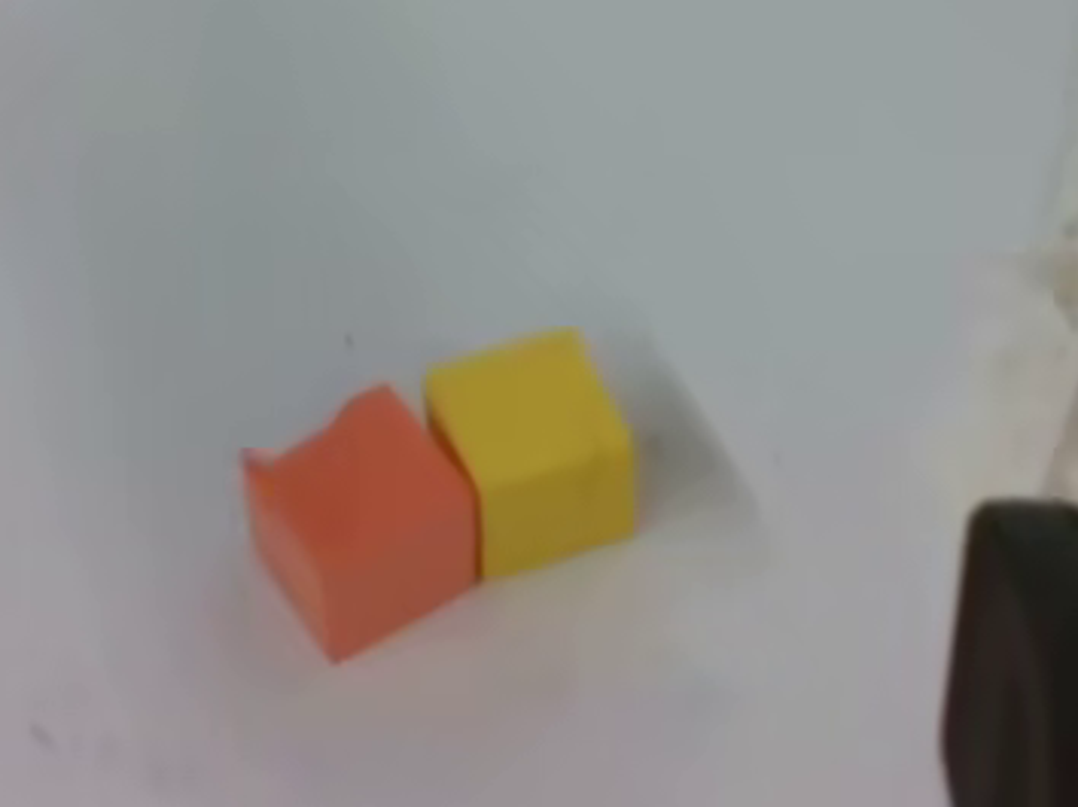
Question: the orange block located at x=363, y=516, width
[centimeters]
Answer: 4.6cm or so.

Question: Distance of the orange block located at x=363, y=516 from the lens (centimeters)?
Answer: The orange block located at x=363, y=516 sits about 37.1cm away.

